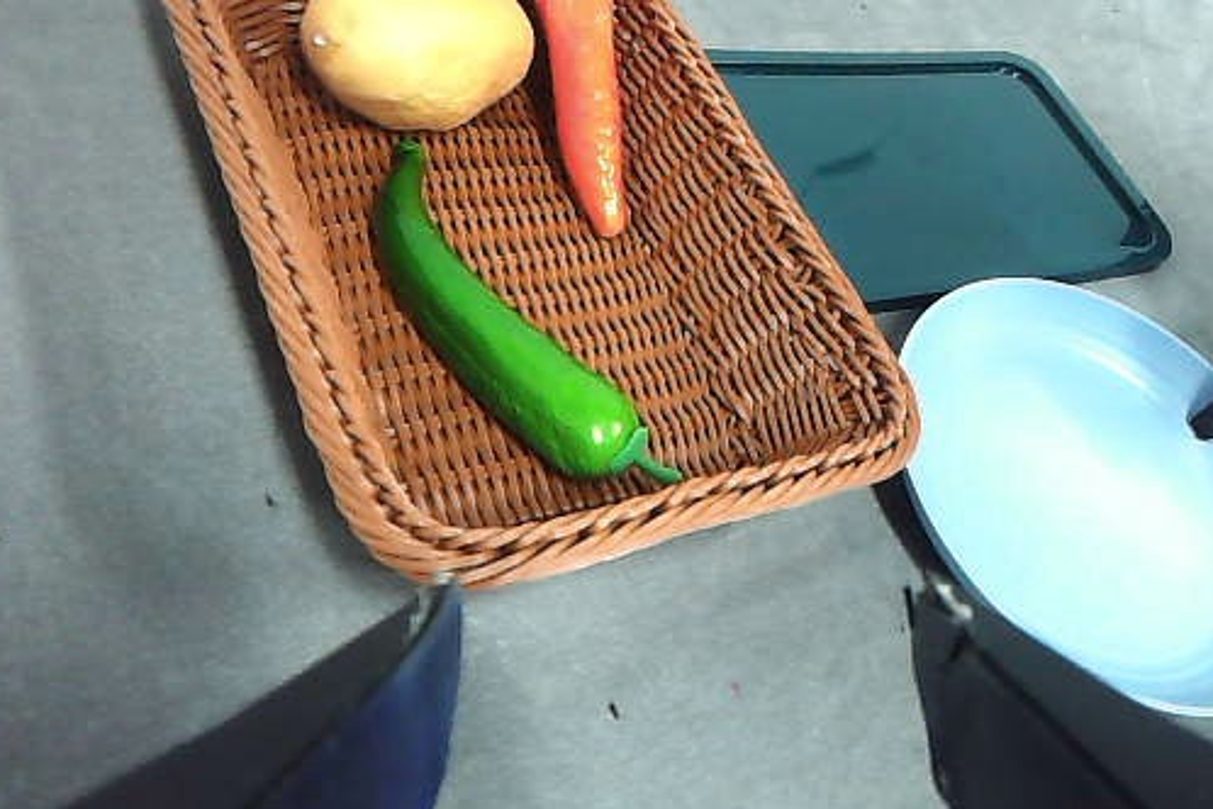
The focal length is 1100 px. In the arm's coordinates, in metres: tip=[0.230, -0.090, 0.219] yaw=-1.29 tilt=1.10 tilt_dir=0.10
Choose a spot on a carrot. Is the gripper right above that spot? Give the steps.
Carrot: pixel (573, 40)
Where the gripper would land: below the image
Offset right in the image ≈ -0.002 m
Offset up in the image ≈ 0.326 m
Image right, in the arm's axes = (cos(yaw), sin(yaw)) = (cos(-1.29), sin(-1.29)) = (0.277, -0.961)
Image up, in the arm's axes = (-sin(yaw), cos(yaw)) = (0.961, 0.277)
Move = offset right × image right + offset up × image up = -0.002 × (0.277, -0.961) + 0.326 × (0.961, 0.277) = (0.313, 0.092) m
Target = tip + move = (0.230, -0.090) + (0.313, 0.092) = (0.543, 0.002) m
Length of the move = √(0.313² + 0.092²) = 0.326 m
Lined up (within 0.02 m)? 0.326 ≥ 0.02, so no
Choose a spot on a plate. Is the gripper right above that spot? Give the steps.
Plate: pixel (1109, 503)
Where the gripper would land: below the image
Offset right in the image ≈ 0.255 m
Offset up in the image ≈ 0.210 m
Image right, in the arm's axes = (cos(yaw), sin(yaw)) = (cos(-1.29), sin(-1.29)) = (0.277, -0.961)
Image up, in the arm's axes = (-sin(yaw), cos(yaw)) = (0.961, 0.277)
Move = offset right × image right + offset up × image up = 0.255 × (0.277, -0.961) + 0.210 × (0.961, 0.277) = (0.272, -0.187) m
Target = tip + move = (0.230, -0.090) + (0.272, -0.187) = (0.502, -0.277) m
Length of the move = √(0.272² + (-0.187)²) = 0.330 m
Lined up (within 0.02 m)? 0.330 ≥ 0.02, so no
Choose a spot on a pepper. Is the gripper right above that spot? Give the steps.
Pepper: pixel (493, 327)
Where the gripper would land: below the image
Offset right in the image ≈ -0.014 m
Offset up in the image ≈ 0.187 m
Image right, in the arm's axes = (cos(yaw), sin(yaw)) = (cos(-1.29), sin(-1.29)) = (0.277, -0.961)
Image up, in the arm's axes = (-sin(yaw), cos(yaw)) = (0.961, 0.277)
Move = offset right × image right + offset up × image up = -0.014 × (0.277, -0.961) + 0.187 × (0.961, 0.277) = (0.176, 0.065) m
Target = tip + move = (0.230, -0.090) + (0.176, 0.065) = (0.406, -0.025) m
Length of the move = √(0.176² + 0.065²) = 0.188 m
Lined up (within 0.02 m)? 0.188 ≥ 0.02, so no
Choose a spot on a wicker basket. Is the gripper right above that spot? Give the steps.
Wicker basket: pixel (261, 244)
Where the gripper would land: below the image
Offset right in the image ≈ -0.083 m
Offset up in the image ≈ 0.177 m
Image right, in the arm's axes = (cos(yaw), sin(yaw)) = (cos(-1.29), sin(-1.29)) = (0.277, -0.961)
Image up, in the arm's axes = (-sin(yaw), cos(yaw)) = (0.961, 0.277)
Move = offset right × image right + offset up × image up = -0.083 × (0.277, -0.961) + 0.177 × (0.961, 0.277) = (0.147, 0.129) m
Target = tip + move = (0.230, -0.090) + (0.147, 0.129) = (0.377, 0.039) m
Length of the move = √(0.147² + 0.129²) = 0.196 m
Lined up (within 0.02 m)? 0.196 ≥ 0.02, so no
